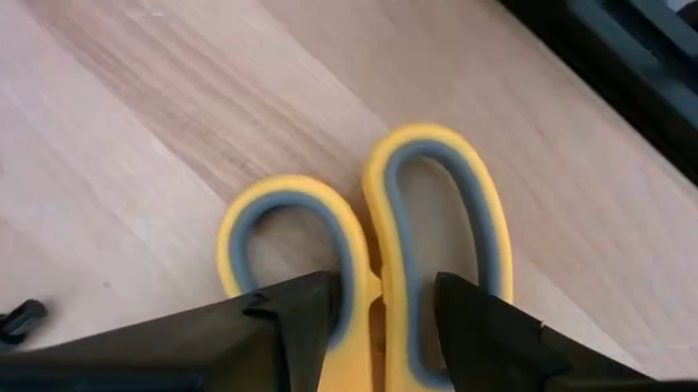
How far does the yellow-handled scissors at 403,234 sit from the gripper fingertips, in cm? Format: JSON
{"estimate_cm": 2.1}
